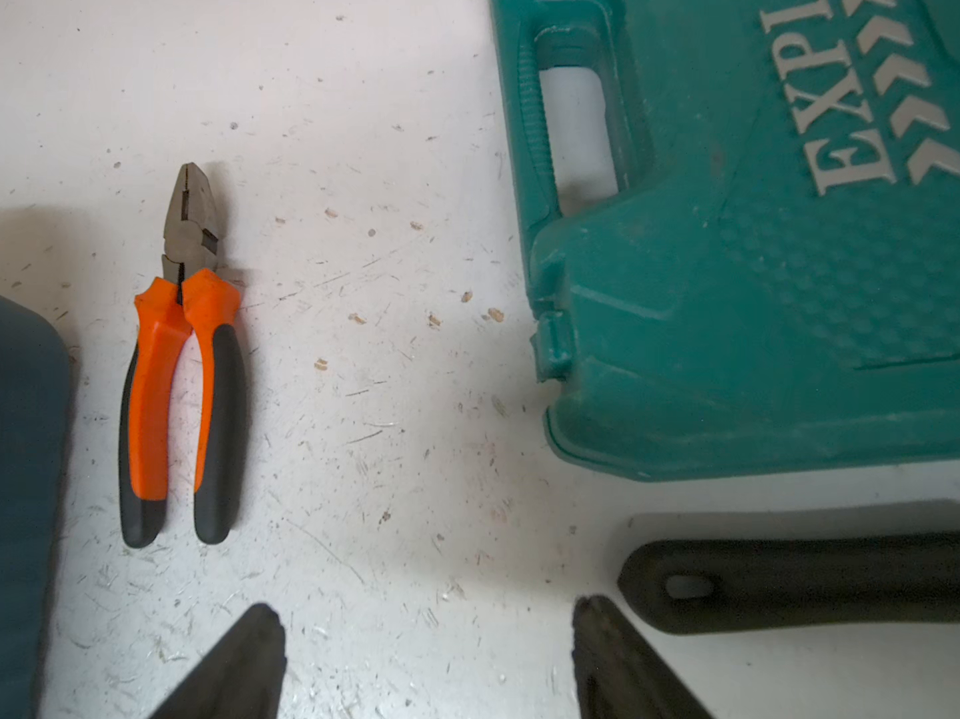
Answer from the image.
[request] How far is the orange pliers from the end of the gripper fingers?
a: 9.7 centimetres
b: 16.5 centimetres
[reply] b
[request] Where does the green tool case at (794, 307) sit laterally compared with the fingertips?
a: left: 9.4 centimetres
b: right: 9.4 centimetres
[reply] b
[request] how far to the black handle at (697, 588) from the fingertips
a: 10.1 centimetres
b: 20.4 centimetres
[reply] a
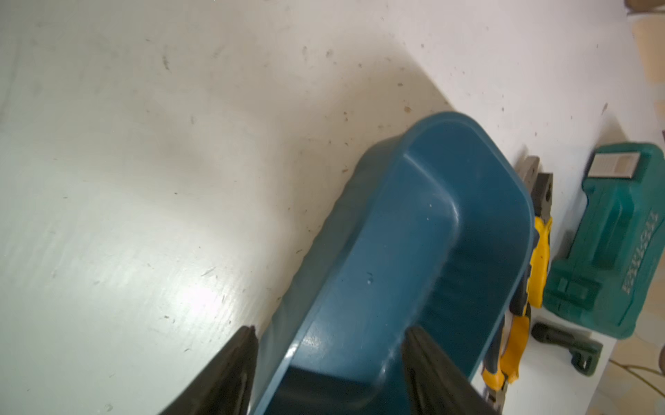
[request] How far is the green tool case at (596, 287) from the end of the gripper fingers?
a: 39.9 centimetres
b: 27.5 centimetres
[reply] a
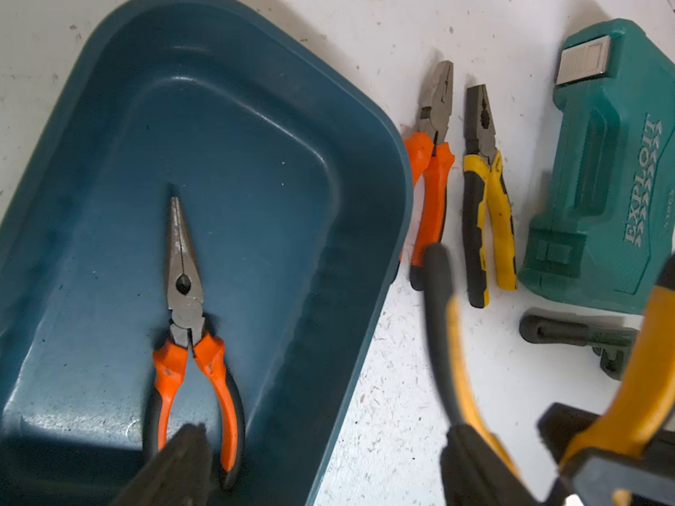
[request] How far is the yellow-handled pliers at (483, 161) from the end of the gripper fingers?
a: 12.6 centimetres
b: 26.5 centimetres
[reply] b
